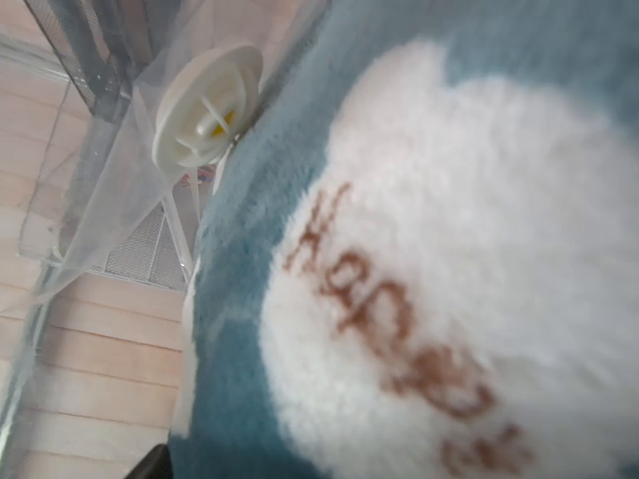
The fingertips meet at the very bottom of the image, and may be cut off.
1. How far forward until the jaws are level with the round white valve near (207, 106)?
Approx. 8.3 cm.
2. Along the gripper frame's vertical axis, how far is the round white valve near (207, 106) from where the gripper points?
8.1 cm up.
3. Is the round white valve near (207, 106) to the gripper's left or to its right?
Left.
